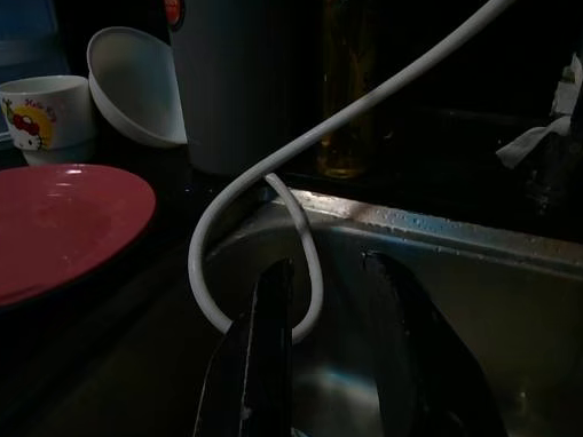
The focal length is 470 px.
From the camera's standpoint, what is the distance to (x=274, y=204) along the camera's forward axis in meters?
0.46

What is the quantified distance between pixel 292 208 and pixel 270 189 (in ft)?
0.14

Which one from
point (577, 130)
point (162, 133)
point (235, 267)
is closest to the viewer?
point (577, 130)

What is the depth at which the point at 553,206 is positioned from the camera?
0.39 m

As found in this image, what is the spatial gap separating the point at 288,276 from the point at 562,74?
0.37 metres

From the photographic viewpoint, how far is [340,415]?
46.5 cm

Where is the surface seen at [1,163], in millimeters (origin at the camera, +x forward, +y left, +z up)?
(490, 311, 60)

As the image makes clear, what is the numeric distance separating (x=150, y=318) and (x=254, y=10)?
0.26 metres

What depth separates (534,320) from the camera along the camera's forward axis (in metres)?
0.38

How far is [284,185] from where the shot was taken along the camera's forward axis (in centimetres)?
44.4

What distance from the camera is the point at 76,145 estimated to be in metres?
0.47

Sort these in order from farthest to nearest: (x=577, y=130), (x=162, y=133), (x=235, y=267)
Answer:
(x=162, y=133) > (x=235, y=267) > (x=577, y=130)

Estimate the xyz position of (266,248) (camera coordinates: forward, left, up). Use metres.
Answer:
(0.424, 0.023, -0.027)

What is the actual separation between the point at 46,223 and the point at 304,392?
29.7 cm

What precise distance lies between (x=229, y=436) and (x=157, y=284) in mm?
287

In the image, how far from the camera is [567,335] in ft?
1.23

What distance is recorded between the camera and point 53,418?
26.3 centimetres

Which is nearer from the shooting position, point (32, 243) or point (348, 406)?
point (32, 243)

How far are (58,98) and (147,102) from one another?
0.11 m

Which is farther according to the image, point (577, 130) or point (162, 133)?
point (162, 133)

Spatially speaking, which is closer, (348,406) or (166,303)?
(166,303)

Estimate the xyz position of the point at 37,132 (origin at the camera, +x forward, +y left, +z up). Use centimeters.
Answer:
(44.9, 25.0, 8.5)

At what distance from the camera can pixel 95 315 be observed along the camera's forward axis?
0.29 m
